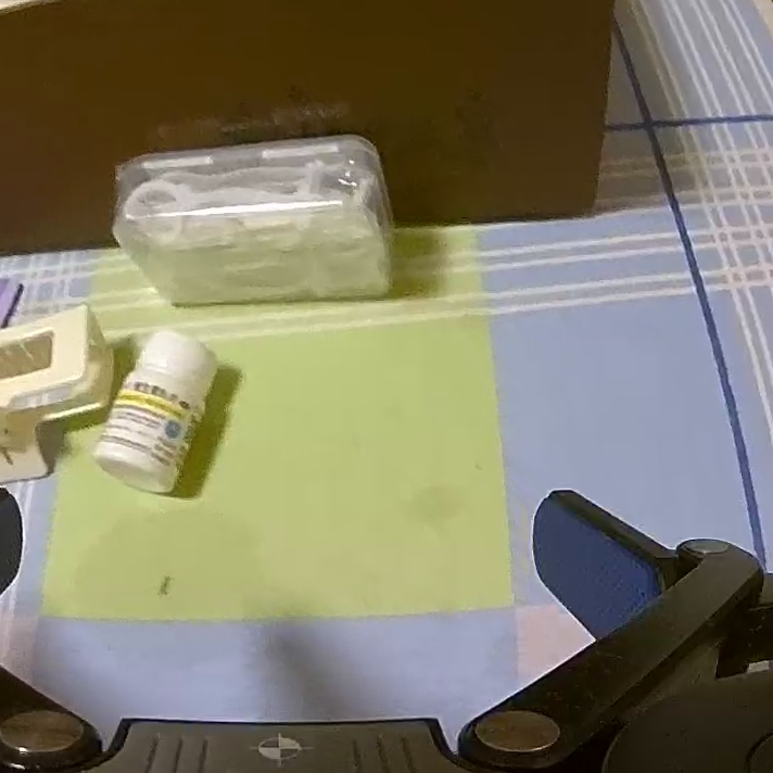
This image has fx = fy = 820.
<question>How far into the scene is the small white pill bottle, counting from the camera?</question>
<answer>0.248m</answer>
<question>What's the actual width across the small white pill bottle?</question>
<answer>0.027m</answer>
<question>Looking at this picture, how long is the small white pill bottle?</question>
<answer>0.051m</answer>
